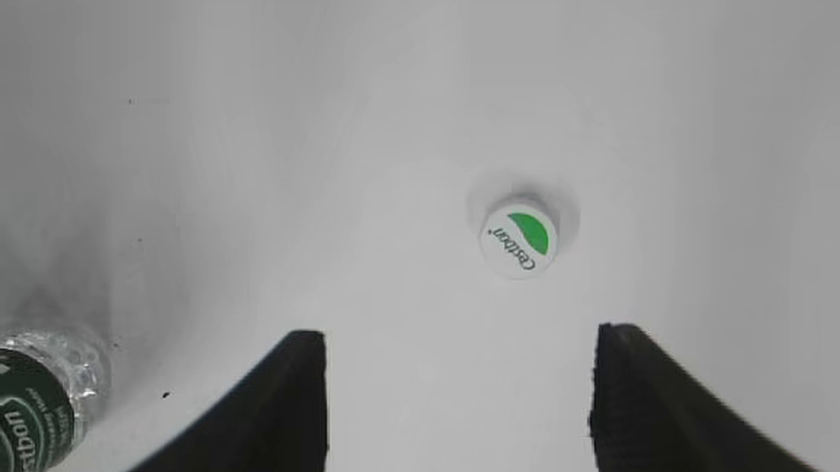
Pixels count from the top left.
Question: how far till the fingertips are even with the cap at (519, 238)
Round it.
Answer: 16 cm

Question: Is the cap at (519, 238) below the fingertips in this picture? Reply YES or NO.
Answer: NO

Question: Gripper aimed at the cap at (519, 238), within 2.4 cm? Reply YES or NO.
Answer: NO

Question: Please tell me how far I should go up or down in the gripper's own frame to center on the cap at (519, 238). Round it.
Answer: down by 5 cm

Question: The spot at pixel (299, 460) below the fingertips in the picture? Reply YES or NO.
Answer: YES

